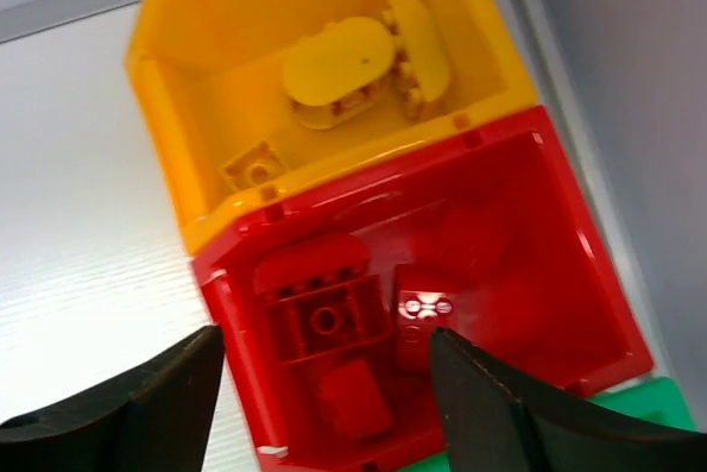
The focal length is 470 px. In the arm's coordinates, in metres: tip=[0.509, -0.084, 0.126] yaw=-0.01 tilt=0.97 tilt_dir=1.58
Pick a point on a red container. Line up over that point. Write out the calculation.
Red container: pixel (466, 234)
Where the gripper would land: (332, 332)
Gap right in the image ≈ 0.073 m
Gap up in the image ≈ 0.053 m
Image right, in the arm's axes = (cos(yaw), sin(yaw)) = (cos(-0.01), sin(-0.01)) = (1.000, -0.010)
Image up, in the arm's axes = (-sin(yaw), cos(yaw)) = (0.010, 1.000)
Move = gap right * image right + gap up * image up = 0.073 * (1.000, -0.010) + 0.053 * (0.010, 1.000) = (0.074, 0.052) m
Target = tip + move = (0.509, -0.084) + (0.074, 0.052) = (0.583, -0.032) m
Length of the move = sqrt(0.074^2 + 0.052^2) = 0.090 m
Lined up to begin with (within 0.02 m)? 0.090 >= 0.02, so no
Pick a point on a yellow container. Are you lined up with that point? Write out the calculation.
Yellow container: pixel (210, 48)
Where the gripper would land: (332, 332)
Gap right in the image ≈ -0.064 m
Gap up in the image ≈ 0.151 m
Image right, in the arm's axes = (cos(yaw), sin(yaw)) = (cos(-0.01), sin(-0.01)) = (1.000, -0.010)
Image up, in the arm's axes = (-sin(yaw), cos(yaw)) = (0.010, 1.000)
Move = gap right * image right + gap up * image up = -0.064 * (1.000, -0.010) + 0.151 * (0.010, 1.000) = (-0.062, 0.152) m
Target = tip + move = (0.509, -0.084) + (-0.062, 0.152) = (0.447, 0.068) m
Length of the move = sqrt((-0.062)^2 + 0.152^2) = 0.164 m
Lined up (within 0.02 m)? 0.164 >= 0.02, so no
